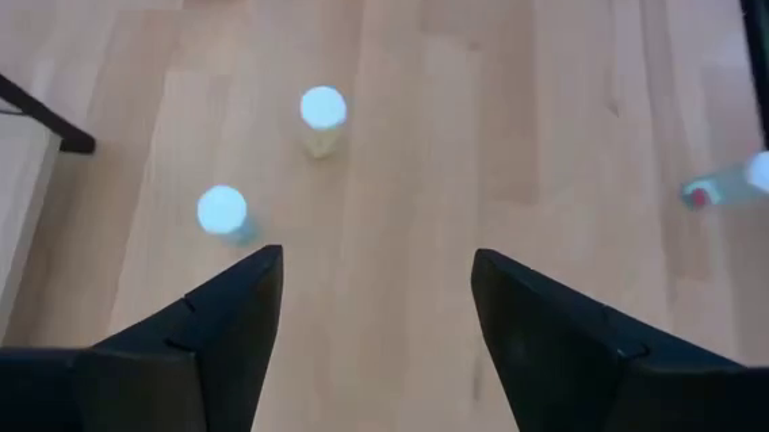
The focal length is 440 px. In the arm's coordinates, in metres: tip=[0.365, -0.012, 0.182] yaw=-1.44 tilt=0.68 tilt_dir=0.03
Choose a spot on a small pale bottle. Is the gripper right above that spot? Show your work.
Small pale bottle: pixel (322, 106)
Going straight down, the gripper lands at: (333, 312)
Gap right in the image: about -0.011 m
Gap up in the image: about 0.114 m
Image right, in the arm's axes = (cos(yaw), sin(yaw)) = (cos(-1.44), sin(-1.44)) = (0.130, -0.991)
Image up, in the arm's axes = (-sin(yaw), cos(yaw)) = (0.991, 0.130)
Move = gap right * image right + gap up * image up = -0.011 * (0.130, -0.991) + 0.114 * (0.991, 0.130) = (0.112, 0.026) m
New position = tip + move = (0.365, -0.012) + (0.112, 0.026) = (0.477, 0.014) m
Distance to move = sqrt(0.112^2 + 0.026^2) = 0.115 m
Lined up (within 0.02 m)? 0.115 >= 0.02, so no
